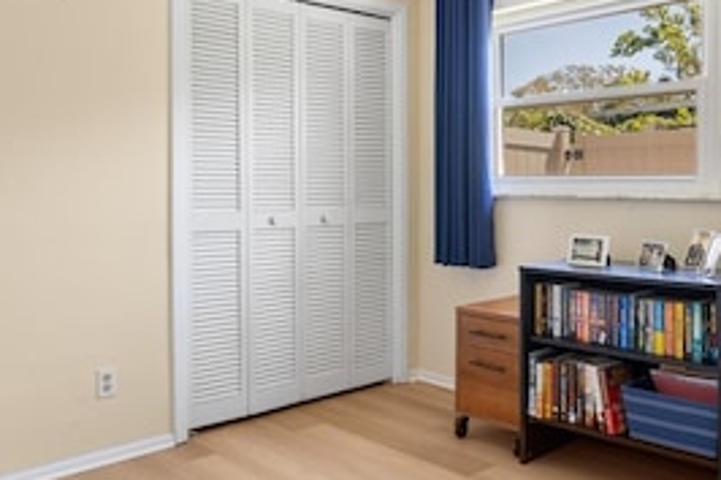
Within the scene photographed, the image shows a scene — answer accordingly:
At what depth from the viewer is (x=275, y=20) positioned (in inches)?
150

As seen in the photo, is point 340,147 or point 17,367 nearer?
point 17,367

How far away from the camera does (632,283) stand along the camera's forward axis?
2.82 meters

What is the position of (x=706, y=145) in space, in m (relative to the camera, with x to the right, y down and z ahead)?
(1.46, -0.40, 3.00)

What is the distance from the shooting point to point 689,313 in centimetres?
265

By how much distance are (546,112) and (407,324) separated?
148 cm

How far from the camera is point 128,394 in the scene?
347cm

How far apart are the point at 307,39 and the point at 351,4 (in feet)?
1.11

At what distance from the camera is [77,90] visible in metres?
3.25

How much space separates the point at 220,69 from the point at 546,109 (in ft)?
5.22

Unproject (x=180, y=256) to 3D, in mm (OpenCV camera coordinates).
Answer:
(-775, 62, 3560)

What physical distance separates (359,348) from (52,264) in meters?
1.68

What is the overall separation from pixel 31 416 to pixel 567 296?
2161 mm

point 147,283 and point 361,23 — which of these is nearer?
point 147,283

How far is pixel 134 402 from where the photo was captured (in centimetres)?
349

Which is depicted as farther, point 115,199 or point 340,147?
point 340,147

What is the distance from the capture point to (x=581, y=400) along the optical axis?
2984mm

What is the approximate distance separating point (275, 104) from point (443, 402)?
5.79 ft

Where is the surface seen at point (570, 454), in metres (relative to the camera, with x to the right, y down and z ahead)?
(0.92, 0.92, 3.24)

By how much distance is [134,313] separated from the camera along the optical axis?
3.47 m

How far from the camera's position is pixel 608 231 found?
133 inches
